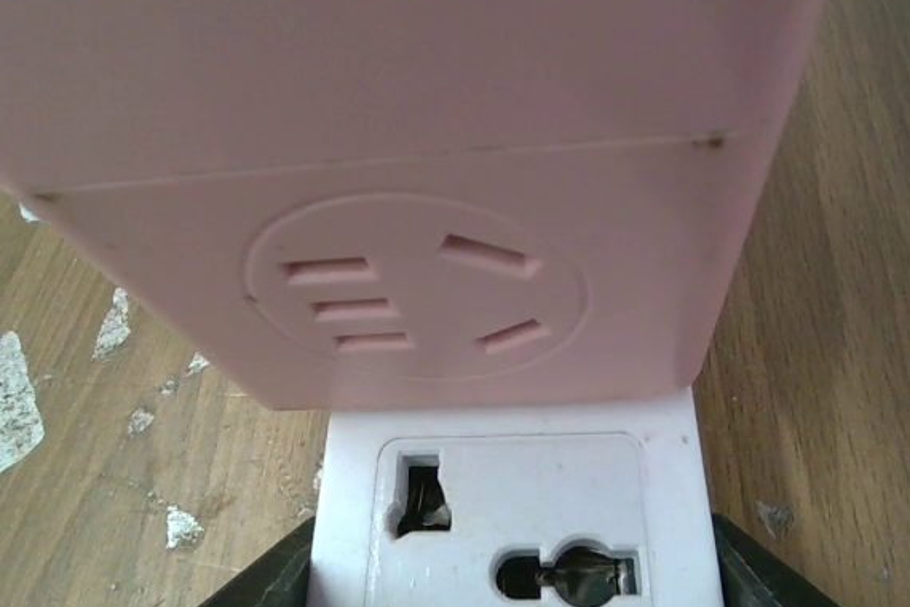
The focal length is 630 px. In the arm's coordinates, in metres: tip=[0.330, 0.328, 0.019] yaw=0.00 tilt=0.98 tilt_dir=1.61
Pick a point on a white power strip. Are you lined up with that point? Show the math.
White power strip: pixel (435, 499)
Where the gripper would land if it went straight down: (516, 552)
Error right in the picture ≈ -0.010 m
Error up in the picture ≈ 0.004 m
Picture right, in the arm's axes = (cos(yaw), sin(yaw)) = (cos(0.00), sin(0.00)) = (1.000, 0.000)
Picture up, in the arm's axes = (-sin(yaw), cos(yaw)) = (0.000, 1.000)
Move = error right · picture right + error up · picture up = -0.010 · (1.000, 0.000) + 0.004 · (0.000, 1.000) = (-0.010, 0.004) m
Goal = tip + move = (0.330, 0.328) + (-0.010, 0.004) = (0.320, 0.332) m
Length of the move = √((-0.010)² + 0.004²) = 0.011 m
Lined up (within 0.02 m)? 0.011 < 0.02, so yes
